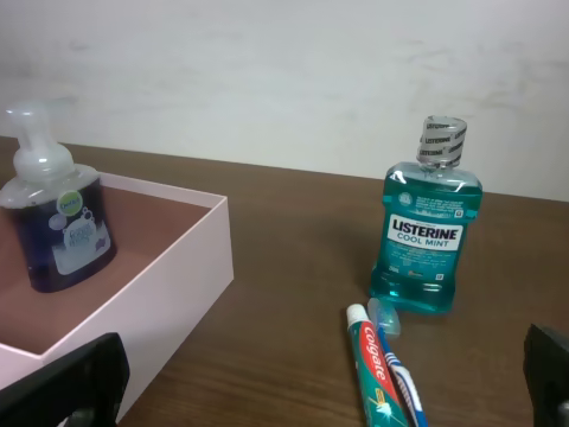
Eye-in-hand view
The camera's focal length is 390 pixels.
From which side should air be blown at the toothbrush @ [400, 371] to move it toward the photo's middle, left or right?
Right.
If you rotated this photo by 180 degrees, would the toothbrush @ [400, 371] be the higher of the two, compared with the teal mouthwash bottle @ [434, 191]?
Yes.
